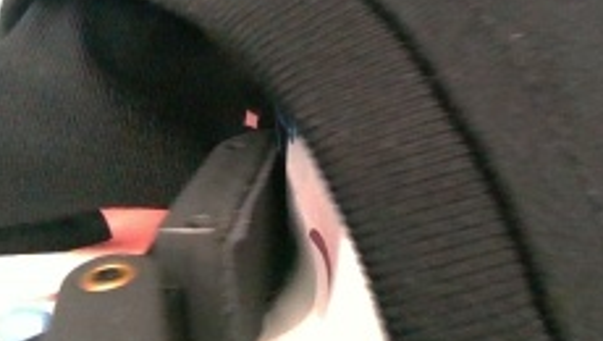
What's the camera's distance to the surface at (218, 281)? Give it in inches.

2.8

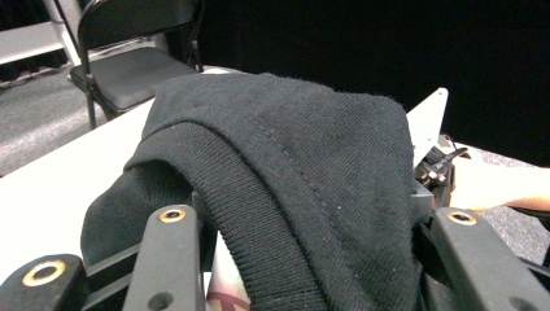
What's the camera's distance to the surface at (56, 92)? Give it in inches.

76.2

